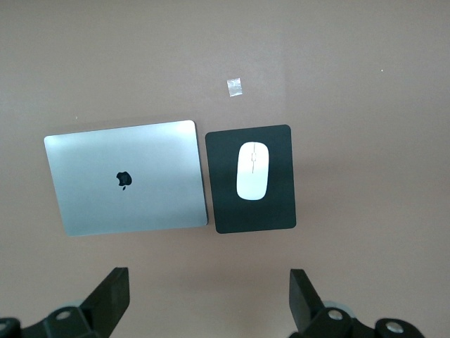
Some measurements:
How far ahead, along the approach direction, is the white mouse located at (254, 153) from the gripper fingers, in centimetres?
Projected onto the approach axis, the distance from the fingertips to the white mouse located at (254, 153) comes to 36.2 centimetres.
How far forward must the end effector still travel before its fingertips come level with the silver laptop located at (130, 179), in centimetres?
In the gripper's forward direction, the gap from the tips to the silver laptop located at (130, 179) measures 38.2 centimetres.
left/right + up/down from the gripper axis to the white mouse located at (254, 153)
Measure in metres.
To line the gripper up with the white mouse located at (254, 153) in its own frame, it should move 0.061 metres to the right and 0.067 metres up.
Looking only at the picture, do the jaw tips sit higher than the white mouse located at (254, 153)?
No.
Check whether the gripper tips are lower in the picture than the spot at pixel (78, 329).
No.
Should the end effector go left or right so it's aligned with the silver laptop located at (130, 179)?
In this image, the silver laptop located at (130, 179) sits on the gripper's left.
